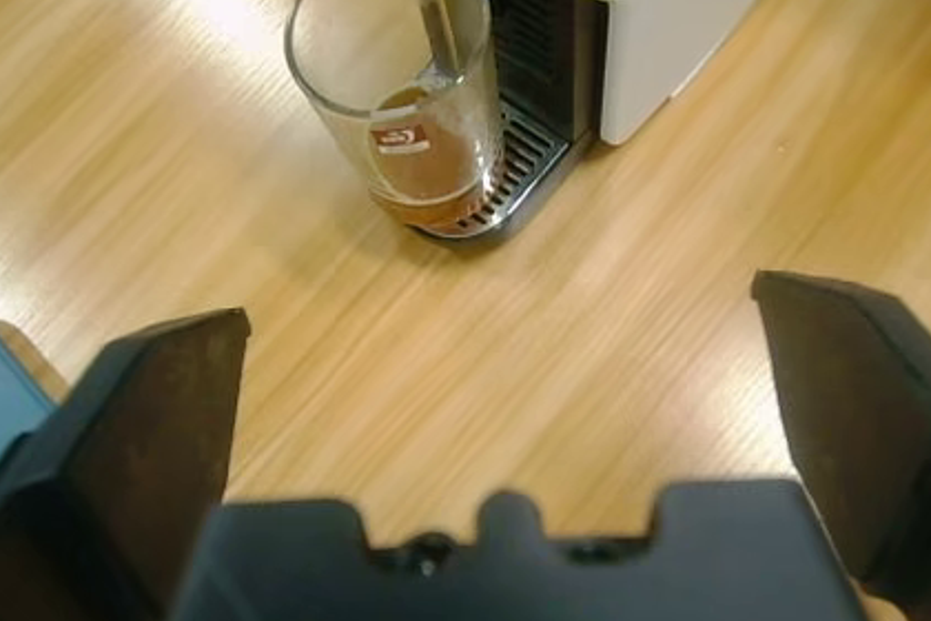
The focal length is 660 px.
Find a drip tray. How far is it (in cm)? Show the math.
Location: (537, 160)
Edge pixels: (469, 239), (542, 127)
Apparent span = sqrt((542 - 469)**2 + (239 - 127)**2) = 134 px
Physical span ~ 6.2 cm
Depth = focal length * physical span / apparent span = 660 * 6.2 / 134 = 30.5 cm
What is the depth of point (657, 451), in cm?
27.9
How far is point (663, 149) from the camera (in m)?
0.320
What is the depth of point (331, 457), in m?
0.293
